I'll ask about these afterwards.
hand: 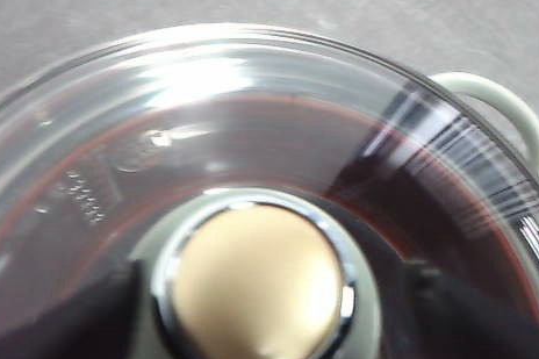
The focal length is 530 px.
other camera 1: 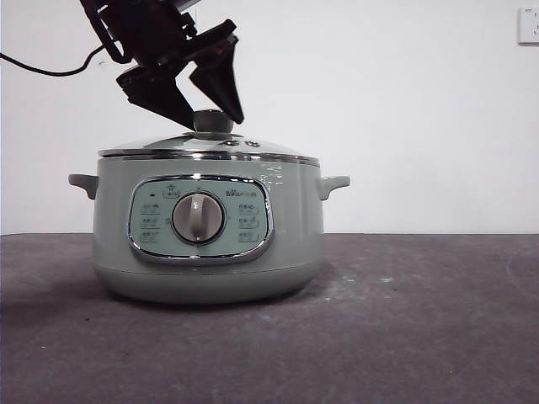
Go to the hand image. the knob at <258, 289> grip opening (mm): 39
